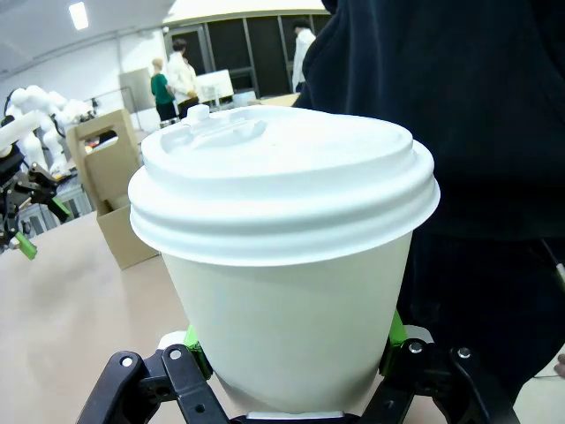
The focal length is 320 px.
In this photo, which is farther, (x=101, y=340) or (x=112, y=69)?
(x=112, y=69)

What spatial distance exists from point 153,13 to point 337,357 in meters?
5.537

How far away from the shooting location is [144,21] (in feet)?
14.040

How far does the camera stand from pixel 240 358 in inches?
3.46

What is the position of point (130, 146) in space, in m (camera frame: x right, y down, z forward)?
(-0.247, -0.120, 0.476)

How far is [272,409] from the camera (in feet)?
0.329

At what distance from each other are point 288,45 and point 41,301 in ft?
21.247

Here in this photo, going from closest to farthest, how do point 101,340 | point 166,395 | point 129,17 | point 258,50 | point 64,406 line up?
point 166,395
point 64,406
point 101,340
point 129,17
point 258,50

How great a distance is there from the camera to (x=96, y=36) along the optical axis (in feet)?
13.654

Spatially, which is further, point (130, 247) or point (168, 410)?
point (130, 247)

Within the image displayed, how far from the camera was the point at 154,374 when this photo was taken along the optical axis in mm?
94

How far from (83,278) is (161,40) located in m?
5.708

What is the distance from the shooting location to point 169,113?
3962 mm

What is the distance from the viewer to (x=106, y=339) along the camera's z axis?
1.011ft

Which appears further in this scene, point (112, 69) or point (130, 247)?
point (112, 69)

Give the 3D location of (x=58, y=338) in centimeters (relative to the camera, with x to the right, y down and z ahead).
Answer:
(-27.8, 14.7, 31.4)

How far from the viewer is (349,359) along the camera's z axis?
9.0 centimetres

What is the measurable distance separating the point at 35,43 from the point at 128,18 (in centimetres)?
153.5

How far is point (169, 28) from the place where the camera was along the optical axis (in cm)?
473.1

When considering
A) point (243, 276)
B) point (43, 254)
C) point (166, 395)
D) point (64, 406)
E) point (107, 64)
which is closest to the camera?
point (243, 276)

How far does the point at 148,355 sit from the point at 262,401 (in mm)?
234

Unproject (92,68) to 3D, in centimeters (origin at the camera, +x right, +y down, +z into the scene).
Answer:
(-323.3, -257.1, 439.1)

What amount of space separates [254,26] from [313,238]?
21.186 ft
